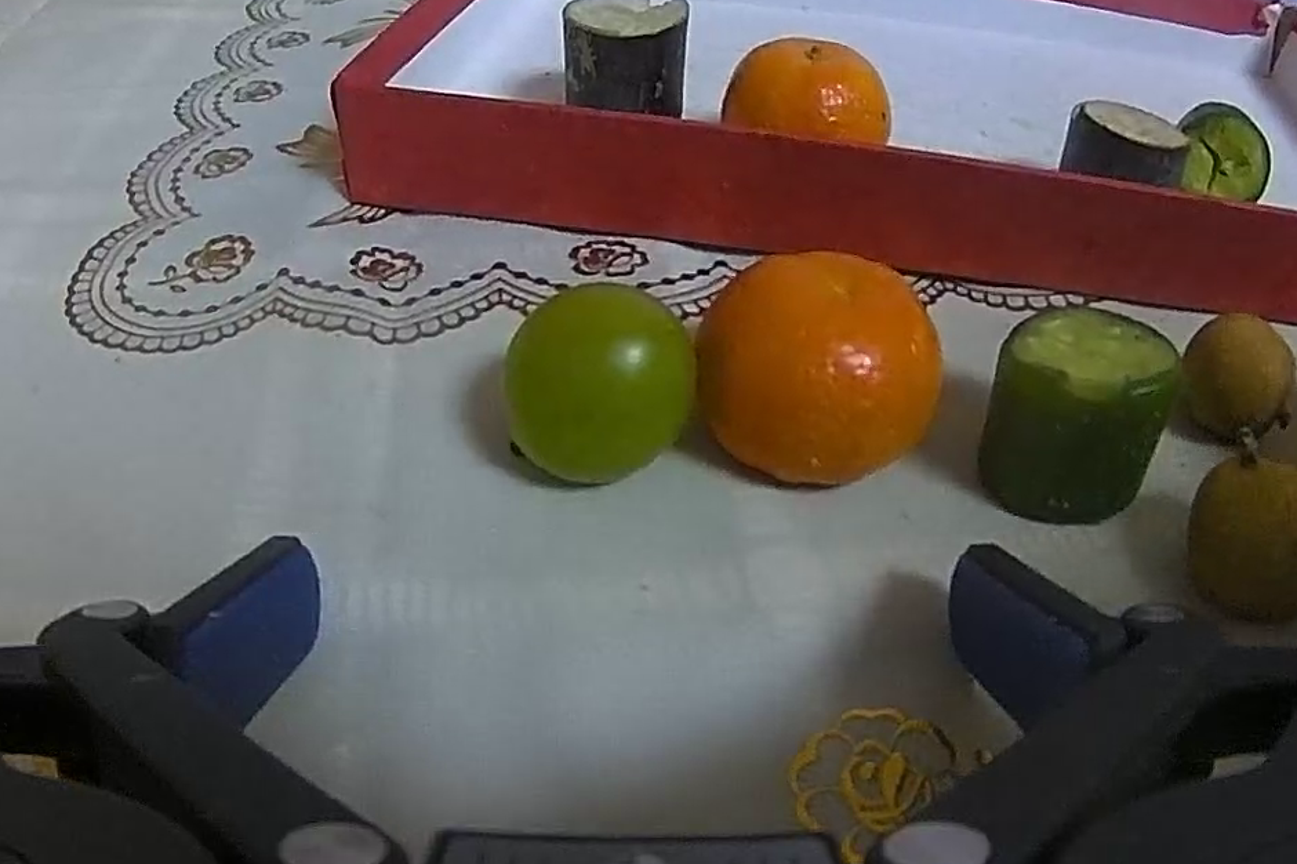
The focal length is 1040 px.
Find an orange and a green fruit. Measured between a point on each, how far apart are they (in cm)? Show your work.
Orange: at (814, 355), depth ≈ 16.9 cm
Green fruit: at (599, 373), depth ≈ 16.4 cm
Gap in the image plane ≈ 3.5 cm
Depth gap = 16.9 - 16.4 = 0.5 cm
Straight-line distance = √(gap in the image plane² + depth gap²) = √(3.5² + 0.5²) = 3.5 cm
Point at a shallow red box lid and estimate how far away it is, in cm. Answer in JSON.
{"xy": [991, 43], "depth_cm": 36.8}
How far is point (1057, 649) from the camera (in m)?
0.107
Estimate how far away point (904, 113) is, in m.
0.312
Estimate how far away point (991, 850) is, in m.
0.060
